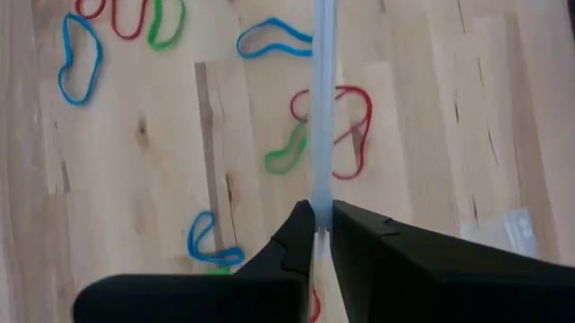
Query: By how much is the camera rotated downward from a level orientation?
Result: about 86°
